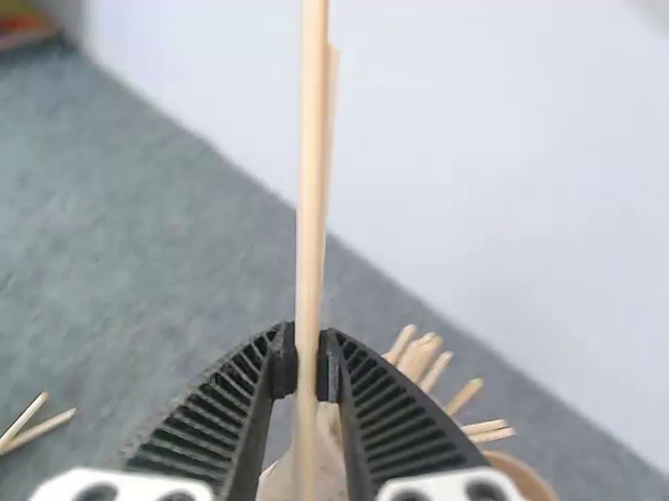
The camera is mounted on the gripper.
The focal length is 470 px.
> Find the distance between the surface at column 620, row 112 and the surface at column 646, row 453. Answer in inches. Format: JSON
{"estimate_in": 14.4}
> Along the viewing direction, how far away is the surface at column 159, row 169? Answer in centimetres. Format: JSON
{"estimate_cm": 53.7}
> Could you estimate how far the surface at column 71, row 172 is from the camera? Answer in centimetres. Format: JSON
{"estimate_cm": 49.8}
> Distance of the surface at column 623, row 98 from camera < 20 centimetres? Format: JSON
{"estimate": false}
